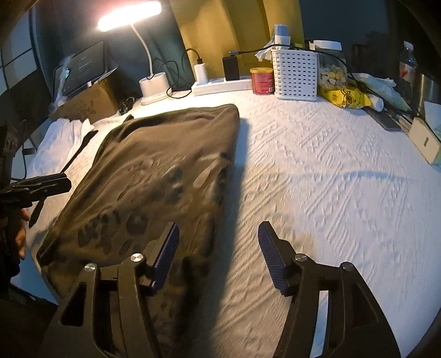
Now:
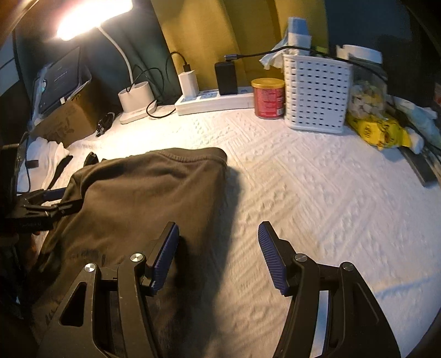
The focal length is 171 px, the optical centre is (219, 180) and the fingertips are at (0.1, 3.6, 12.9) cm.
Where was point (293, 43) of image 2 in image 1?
[278, 42]
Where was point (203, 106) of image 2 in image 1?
[213, 89]
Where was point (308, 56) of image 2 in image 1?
[287, 49]
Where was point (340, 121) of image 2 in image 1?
[314, 91]
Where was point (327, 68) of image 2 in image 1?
[300, 56]
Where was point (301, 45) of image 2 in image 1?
[283, 43]
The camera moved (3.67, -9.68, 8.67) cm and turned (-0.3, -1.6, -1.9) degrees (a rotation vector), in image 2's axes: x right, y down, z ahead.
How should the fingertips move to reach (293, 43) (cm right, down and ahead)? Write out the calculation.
In image 1: (278, 42)
Lens distortion: too large to triangulate
Estimated depth ≈ 17.5 cm
Right of the camera ≈ 11.1 cm
Down from the camera ≈ -20.4 cm
Offset = (right, down, depth) - fingertips = (11.1, -20.4, 17.5) - (0.1, 3.6, 12.9) = (11.0, -24.0, 4.6) cm
Would closing now pinch that exact spot? no
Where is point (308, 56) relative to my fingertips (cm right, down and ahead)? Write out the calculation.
In image 1: (287, 49)
Lens distortion: too large to triangulate
Estimated depth ≈ 14.8 cm
Right of the camera ≈ 11.1 cm
Down from the camera ≈ -15.4 cm
Offset = (right, down, depth) - fingertips = (11.1, -15.4, 14.8) - (0.1, 3.6, 12.9) = (11.0, -19.0, 1.9) cm
Would closing now pinch that exact spot? no
